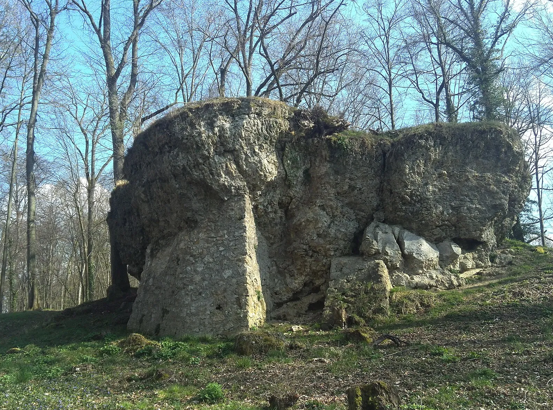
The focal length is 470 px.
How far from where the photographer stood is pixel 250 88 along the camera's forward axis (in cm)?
1907

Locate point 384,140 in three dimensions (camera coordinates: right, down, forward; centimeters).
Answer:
(322, -191, 1416)

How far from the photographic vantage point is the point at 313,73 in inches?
727

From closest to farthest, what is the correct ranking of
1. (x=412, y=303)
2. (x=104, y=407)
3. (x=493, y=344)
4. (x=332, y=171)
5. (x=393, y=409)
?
(x=393, y=409), (x=104, y=407), (x=493, y=344), (x=412, y=303), (x=332, y=171)

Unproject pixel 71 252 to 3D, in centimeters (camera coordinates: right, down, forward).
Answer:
(-1516, 350, 3460)

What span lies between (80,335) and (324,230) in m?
7.24

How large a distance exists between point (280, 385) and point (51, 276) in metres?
31.5

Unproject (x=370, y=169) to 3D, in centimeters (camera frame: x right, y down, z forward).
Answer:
(273, -102, 1377)

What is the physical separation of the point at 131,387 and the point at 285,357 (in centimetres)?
283

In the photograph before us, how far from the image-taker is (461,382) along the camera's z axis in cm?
690

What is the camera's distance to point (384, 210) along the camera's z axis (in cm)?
1364

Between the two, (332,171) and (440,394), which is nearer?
(440,394)

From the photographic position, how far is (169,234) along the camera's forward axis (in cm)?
1316

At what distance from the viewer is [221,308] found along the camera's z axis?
11.2m

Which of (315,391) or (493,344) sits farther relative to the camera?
(493,344)

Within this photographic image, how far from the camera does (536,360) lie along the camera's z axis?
752 cm

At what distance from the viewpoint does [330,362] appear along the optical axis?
8.39 metres

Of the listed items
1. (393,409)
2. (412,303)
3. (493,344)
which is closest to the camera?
(393,409)

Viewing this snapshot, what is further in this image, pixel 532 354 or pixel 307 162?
pixel 307 162

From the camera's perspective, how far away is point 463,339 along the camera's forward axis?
9144mm

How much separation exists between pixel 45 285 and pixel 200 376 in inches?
1102

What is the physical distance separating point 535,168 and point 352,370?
22660 mm

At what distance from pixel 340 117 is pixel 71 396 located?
400 inches
